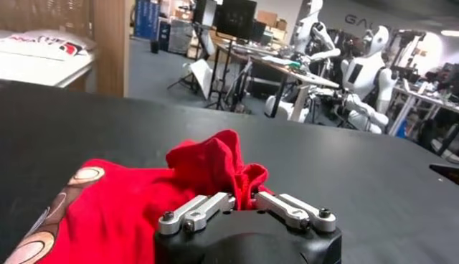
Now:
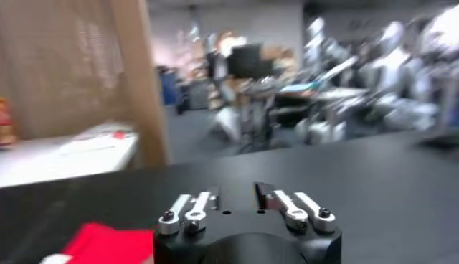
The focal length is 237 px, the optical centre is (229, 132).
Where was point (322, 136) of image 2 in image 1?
[288, 116]
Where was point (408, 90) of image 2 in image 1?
[374, 95]
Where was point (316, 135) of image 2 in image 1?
[283, 113]
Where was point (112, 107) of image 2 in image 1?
[71, 16]
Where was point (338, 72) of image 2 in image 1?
[320, 59]
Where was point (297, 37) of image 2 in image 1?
[296, 13]
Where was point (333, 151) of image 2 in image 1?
[290, 130]
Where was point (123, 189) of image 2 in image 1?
[55, 107]
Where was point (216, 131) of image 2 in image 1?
[188, 82]
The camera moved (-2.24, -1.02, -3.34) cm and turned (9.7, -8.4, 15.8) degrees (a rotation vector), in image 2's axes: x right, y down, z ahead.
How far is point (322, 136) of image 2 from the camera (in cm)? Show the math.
Match in image 1: (288, 116)
Lens distortion: small
Without the rotation = (288, 116) rotated by (-9.7, 8.4, -15.8) degrees = (325, 135)
Parallax in x = 325 - 322 = 3 px, too small to triangulate
Depth: about 277.2 cm
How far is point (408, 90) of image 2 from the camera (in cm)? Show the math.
Match in image 1: (374, 95)
Lens distortion: small
Without the rotation = (374, 95) rotated by (-9.7, 8.4, -15.8) degrees = (410, 87)
Parallax in y = 87 - 90 = -3 px, too small to triangulate
Depth: about 173.1 cm
